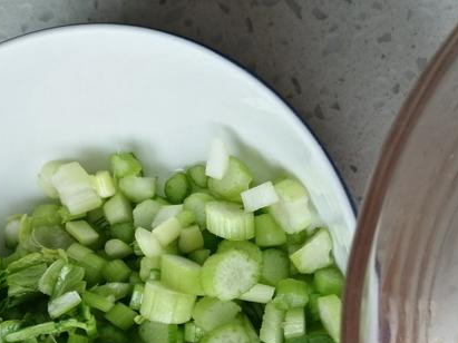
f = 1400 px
Depth to pixel column 142, row 302, please. Use centimetres. No need to be exact. Answer: 34 cm
Would you say pixel column 139, row 234 sits under 20 cm away from the camera? Answer: no
What's the camera's distance to pixel column 126, row 285 (centimetres)? No need to be exact. Answer: 35 cm
Tell me the distance from the camera to the chopped green celery at column 232, row 270. Use centimetres. No need to be exact. Answer: 33 cm
I'd like to know the distance between pixel column 246, row 100 and pixel column 142, row 302. Use centimetres. No need to be exact. Answer: 6 cm
In this picture, how far from the camera is pixel column 246, row 100 (centimetres)? No need to be exact. Answer: 33 cm
